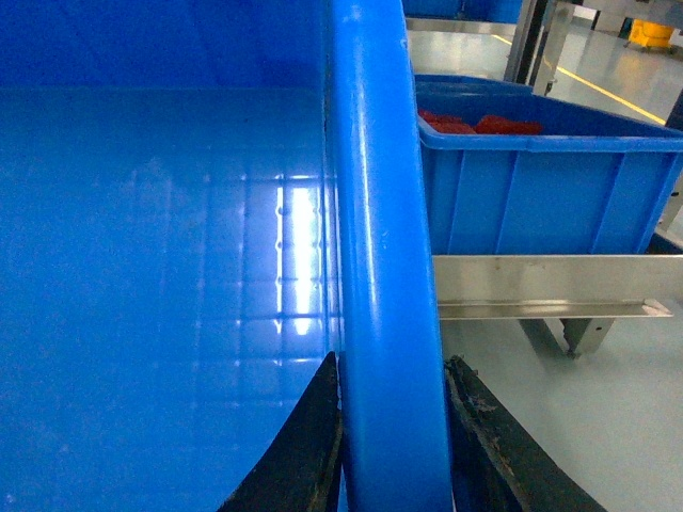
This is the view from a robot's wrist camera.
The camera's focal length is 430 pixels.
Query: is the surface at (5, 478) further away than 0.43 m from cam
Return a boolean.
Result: false
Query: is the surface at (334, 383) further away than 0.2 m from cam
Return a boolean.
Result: false
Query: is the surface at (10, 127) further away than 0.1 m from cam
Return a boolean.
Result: true
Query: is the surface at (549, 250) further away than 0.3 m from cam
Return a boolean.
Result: true
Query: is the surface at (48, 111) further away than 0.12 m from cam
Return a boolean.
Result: true
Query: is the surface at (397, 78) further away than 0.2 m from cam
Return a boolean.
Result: false
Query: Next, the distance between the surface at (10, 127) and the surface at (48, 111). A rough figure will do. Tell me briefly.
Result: approx 0.02 m
